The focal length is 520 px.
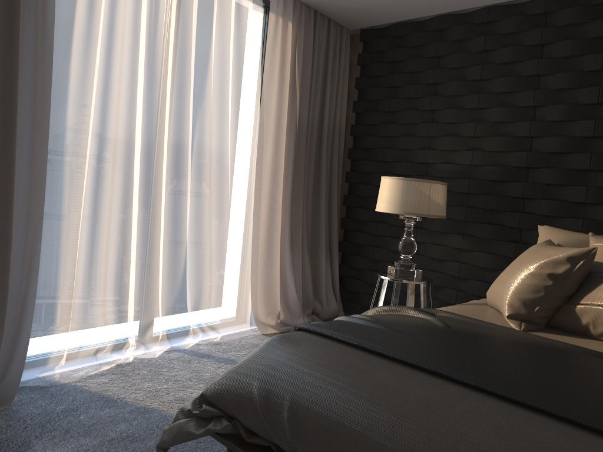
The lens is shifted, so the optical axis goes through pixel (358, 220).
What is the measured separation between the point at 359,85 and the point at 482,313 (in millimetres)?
2585

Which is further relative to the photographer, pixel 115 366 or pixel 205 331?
pixel 205 331

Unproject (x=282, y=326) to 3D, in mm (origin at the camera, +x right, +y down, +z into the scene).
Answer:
(-580, 810, 3975)

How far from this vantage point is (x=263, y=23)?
13.1 ft

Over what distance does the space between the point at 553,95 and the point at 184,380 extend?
2.79 m

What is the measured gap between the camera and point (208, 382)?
9.26 ft

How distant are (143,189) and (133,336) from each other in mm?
859

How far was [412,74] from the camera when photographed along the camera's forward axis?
404cm

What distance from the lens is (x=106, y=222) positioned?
279 cm

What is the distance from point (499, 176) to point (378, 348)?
212cm

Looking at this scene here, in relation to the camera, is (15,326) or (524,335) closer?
(524,335)

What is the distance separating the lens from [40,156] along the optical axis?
2429mm

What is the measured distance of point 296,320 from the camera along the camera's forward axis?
4.00 meters

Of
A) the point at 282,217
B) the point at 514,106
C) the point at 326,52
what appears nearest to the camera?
the point at 514,106

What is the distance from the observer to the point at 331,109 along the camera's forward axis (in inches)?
171

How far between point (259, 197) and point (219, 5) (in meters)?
1.30

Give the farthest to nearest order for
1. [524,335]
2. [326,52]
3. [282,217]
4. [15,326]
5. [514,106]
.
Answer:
1. [326,52]
2. [282,217]
3. [514,106]
4. [15,326]
5. [524,335]

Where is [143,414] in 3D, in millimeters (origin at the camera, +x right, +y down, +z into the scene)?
(-988, 887, 2377)

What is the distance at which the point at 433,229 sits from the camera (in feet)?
12.5

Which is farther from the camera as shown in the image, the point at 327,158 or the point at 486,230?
the point at 327,158

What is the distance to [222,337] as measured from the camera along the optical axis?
3.66 m

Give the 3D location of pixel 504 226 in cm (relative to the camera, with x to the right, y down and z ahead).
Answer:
(98, 4, 346)

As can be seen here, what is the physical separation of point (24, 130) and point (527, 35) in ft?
9.66
